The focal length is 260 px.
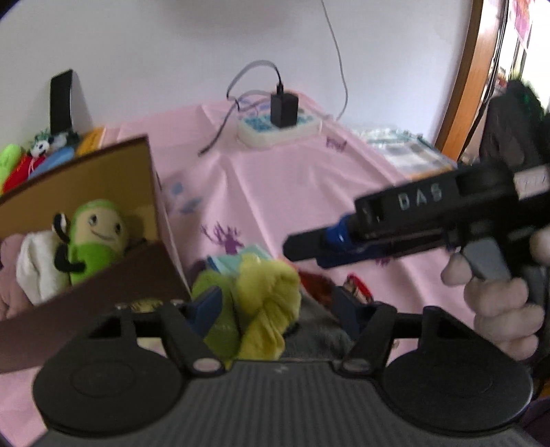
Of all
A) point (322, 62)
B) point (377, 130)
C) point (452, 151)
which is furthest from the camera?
point (452, 151)

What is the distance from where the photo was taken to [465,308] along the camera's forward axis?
246mm

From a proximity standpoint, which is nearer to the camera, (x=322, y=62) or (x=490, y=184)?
(x=490, y=184)

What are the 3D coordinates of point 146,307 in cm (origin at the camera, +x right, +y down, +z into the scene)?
(-11.0, 6.3, 17.7)

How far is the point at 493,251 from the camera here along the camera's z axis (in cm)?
11.4

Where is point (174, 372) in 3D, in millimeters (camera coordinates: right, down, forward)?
(-28, 37, 53)

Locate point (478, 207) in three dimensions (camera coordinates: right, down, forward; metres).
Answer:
(0.091, -0.010, 0.094)

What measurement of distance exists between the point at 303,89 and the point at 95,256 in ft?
2.504

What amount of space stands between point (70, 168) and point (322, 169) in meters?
0.394

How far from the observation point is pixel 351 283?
0.251 metres

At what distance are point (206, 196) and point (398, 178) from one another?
33.2cm

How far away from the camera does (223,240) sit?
12.04 inches

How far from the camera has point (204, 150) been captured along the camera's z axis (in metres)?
0.452

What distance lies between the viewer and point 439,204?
96mm

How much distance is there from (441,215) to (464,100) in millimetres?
1475

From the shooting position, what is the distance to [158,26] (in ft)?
1.390

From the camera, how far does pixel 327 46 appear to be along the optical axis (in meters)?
0.655

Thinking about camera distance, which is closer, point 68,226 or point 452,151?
point 68,226

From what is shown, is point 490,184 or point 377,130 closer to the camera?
point 490,184

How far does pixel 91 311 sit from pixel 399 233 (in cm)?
20.9

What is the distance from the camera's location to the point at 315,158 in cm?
45.4

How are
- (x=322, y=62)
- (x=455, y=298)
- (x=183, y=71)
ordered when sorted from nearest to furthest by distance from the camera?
(x=455, y=298), (x=183, y=71), (x=322, y=62)

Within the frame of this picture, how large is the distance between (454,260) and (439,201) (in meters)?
0.061
